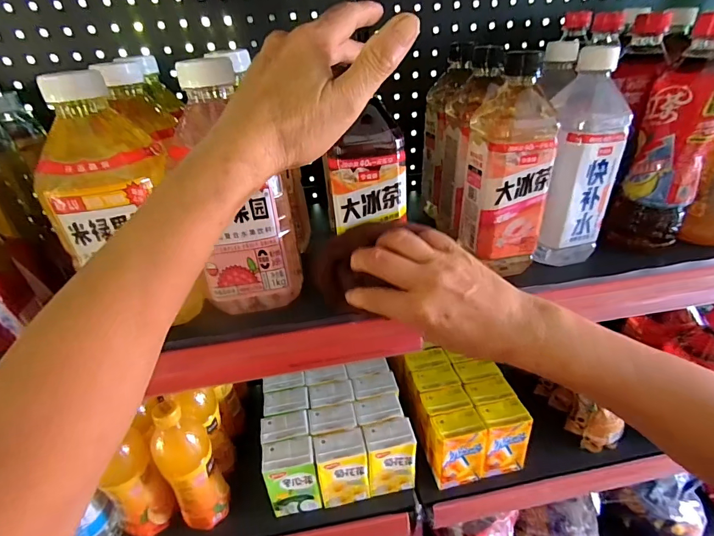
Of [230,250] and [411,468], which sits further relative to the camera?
[411,468]

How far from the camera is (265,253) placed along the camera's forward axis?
34.5 centimetres

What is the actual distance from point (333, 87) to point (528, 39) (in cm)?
45.1

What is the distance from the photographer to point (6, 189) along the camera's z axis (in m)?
0.39

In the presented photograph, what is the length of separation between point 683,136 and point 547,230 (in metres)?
0.14

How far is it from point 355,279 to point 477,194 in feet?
0.47

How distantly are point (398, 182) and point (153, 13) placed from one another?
0.24 metres

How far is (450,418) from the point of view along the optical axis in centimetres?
56.1

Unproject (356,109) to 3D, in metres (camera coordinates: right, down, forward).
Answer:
(0.000, -0.090, 0.232)

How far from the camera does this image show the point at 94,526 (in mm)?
504

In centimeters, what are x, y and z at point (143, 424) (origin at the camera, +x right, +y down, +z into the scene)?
(-27.4, 20.1, 52.3)

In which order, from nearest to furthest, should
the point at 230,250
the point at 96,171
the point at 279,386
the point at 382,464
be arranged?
1. the point at 96,171
2. the point at 230,250
3. the point at 382,464
4. the point at 279,386

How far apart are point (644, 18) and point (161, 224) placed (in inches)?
18.89

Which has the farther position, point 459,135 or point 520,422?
point 520,422

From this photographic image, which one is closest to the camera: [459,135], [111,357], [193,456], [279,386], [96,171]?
[111,357]

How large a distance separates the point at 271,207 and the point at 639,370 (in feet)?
0.97

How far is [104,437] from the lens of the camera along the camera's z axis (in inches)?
7.88

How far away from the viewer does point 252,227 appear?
0.33 m

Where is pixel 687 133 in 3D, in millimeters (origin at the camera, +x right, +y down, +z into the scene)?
(301, -123, 370)

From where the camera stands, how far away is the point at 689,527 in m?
0.77

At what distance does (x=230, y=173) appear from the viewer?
21.3cm

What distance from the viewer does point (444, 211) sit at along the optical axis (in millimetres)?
471

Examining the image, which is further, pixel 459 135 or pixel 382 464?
pixel 382 464
